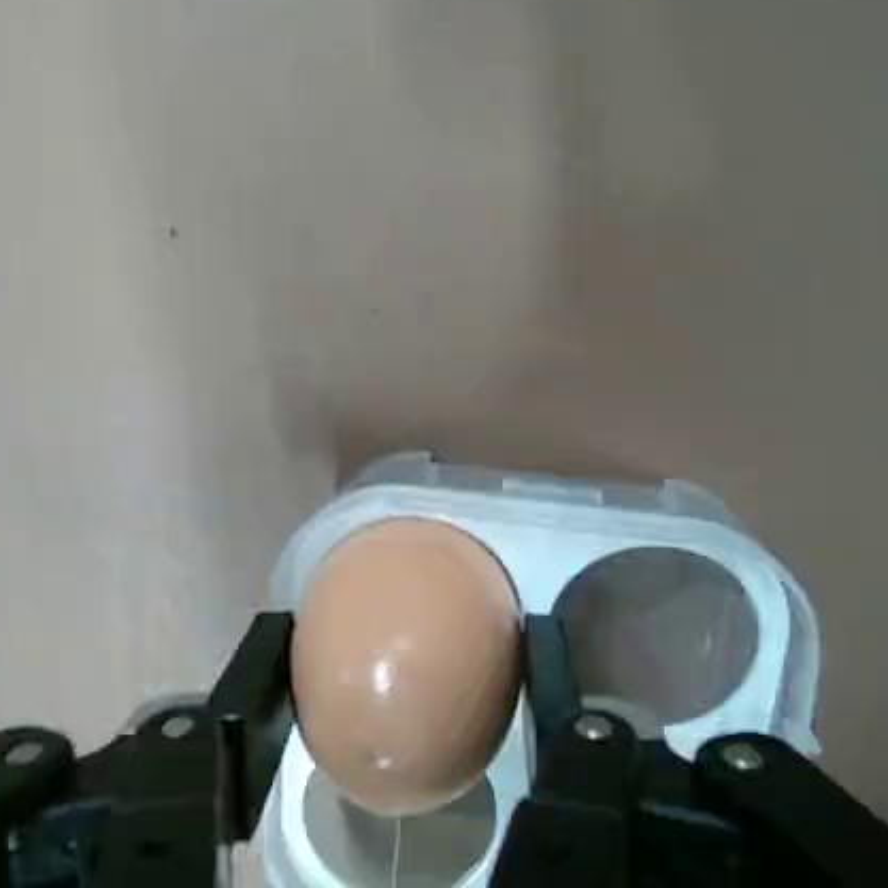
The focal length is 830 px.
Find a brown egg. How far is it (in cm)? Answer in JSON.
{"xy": [401, 654], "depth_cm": 13.4}
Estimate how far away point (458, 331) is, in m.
0.179
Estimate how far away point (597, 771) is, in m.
0.098
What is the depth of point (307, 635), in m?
0.141
